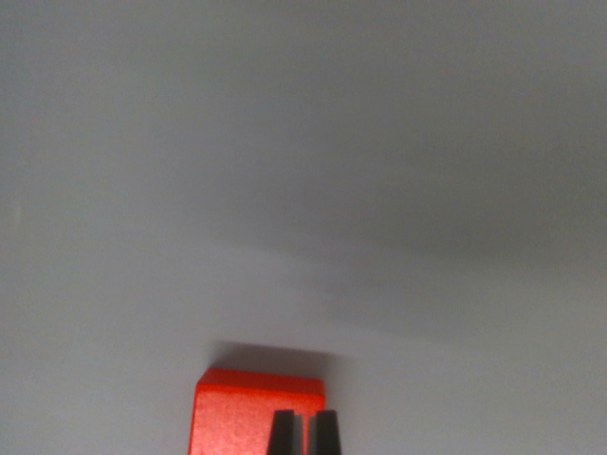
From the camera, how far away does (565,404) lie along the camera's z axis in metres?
0.217

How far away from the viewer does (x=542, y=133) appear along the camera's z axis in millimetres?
215

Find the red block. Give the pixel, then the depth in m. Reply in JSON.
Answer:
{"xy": [242, 417], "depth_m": 0.195}

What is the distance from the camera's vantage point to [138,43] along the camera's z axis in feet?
0.705

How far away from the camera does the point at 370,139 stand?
215 millimetres

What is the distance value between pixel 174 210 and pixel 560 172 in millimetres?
143

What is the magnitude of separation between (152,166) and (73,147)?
0.030 m

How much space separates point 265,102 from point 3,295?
0.395ft

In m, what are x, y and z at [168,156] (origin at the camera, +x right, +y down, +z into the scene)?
(-0.052, -0.029, 0.215)

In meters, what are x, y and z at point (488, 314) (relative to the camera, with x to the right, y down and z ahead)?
(0.067, 0.030, 0.216)

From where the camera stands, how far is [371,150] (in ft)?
0.706

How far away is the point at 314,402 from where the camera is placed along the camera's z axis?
196 mm

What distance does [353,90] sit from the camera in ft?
0.704

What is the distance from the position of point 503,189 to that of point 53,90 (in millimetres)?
170

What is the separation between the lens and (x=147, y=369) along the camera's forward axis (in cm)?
21.7
